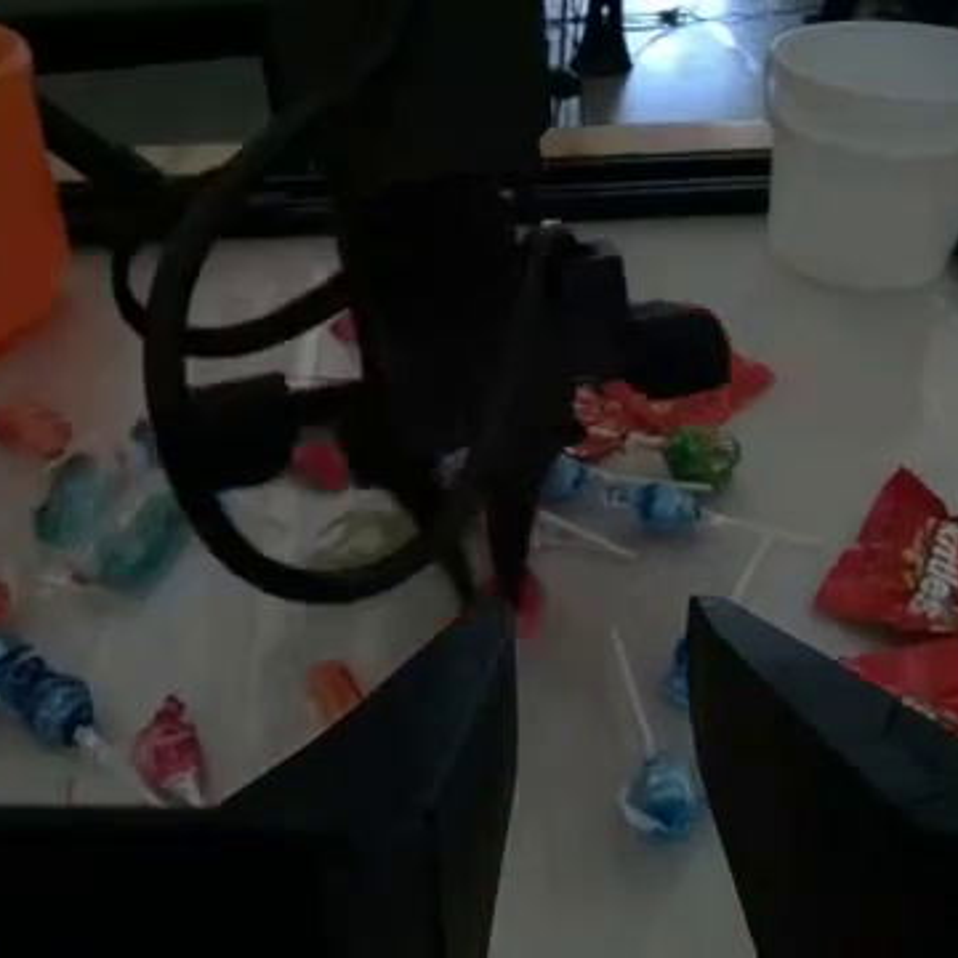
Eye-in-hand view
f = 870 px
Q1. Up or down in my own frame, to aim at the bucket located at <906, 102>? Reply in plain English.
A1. Up, toward the bucket located at <906, 102>.

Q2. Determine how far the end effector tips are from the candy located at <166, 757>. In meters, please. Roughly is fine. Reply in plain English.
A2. roughly 0.21 m

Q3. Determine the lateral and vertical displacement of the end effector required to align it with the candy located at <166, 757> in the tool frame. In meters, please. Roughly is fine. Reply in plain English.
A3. To center the candy located at <166, 757> on the tool axis, the gripper moves 0.12 m left and 0.12 m down.

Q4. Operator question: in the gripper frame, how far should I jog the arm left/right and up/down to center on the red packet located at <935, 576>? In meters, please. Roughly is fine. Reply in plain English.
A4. Move the gripper 0.15 m right and 0.09 m down.

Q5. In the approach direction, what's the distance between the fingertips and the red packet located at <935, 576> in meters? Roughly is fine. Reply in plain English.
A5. Approx. 0.20 m.

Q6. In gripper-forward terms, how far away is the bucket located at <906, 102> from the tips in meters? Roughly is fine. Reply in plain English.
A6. Something like 0.38 m.

